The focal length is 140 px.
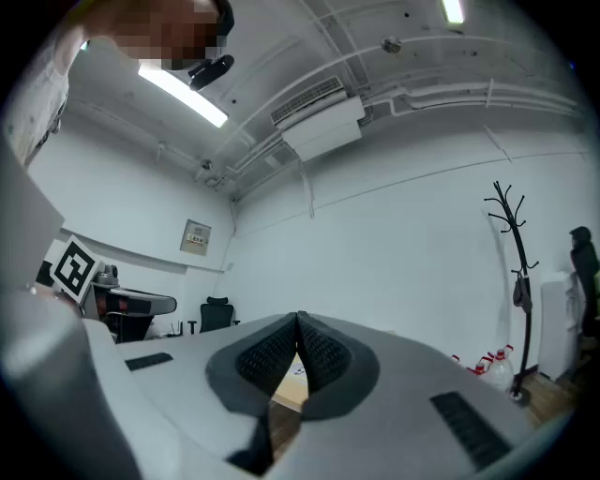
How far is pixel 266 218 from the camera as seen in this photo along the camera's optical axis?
87.22 inches

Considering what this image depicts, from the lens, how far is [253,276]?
2.016 metres

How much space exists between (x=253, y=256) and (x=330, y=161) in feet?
5.955

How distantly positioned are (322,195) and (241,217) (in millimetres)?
1728

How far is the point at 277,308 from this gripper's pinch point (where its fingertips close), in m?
1.723

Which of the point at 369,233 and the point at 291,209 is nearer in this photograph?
the point at 369,233

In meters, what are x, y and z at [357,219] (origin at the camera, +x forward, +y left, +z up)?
(1.397, -0.605, 0.228)

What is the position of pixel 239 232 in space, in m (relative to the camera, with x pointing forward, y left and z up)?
(2.556, 1.127, 0.167)

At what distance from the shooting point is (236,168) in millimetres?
2099

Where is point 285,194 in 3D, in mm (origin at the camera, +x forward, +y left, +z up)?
(2137, 214, 737)

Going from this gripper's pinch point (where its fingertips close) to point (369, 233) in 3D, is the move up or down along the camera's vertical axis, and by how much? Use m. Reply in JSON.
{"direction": "up", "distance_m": 0.129}

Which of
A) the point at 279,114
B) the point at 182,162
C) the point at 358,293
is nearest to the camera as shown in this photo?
the point at 358,293

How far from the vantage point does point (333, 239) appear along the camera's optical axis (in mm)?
1490

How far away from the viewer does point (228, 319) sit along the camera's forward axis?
1.865 metres

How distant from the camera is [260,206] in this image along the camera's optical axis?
2.422 metres

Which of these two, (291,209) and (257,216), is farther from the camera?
(257,216)

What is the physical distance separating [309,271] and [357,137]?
1.736 meters

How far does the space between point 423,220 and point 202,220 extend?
305.0cm

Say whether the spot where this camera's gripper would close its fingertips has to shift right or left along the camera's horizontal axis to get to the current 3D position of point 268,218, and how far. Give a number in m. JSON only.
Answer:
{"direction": "left", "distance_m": 0.475}

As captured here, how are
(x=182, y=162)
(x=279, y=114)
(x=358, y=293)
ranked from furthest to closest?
1. (x=182, y=162)
2. (x=279, y=114)
3. (x=358, y=293)

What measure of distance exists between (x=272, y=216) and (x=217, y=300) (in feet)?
5.320

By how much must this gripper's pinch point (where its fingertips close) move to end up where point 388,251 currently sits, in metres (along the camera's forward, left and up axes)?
(1.039, -0.807, -0.036)

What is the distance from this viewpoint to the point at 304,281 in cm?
154.0

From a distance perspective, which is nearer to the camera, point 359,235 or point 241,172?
point 359,235

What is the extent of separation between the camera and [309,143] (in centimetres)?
156.3

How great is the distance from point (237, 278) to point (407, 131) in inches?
129.48

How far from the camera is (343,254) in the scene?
1.382 m
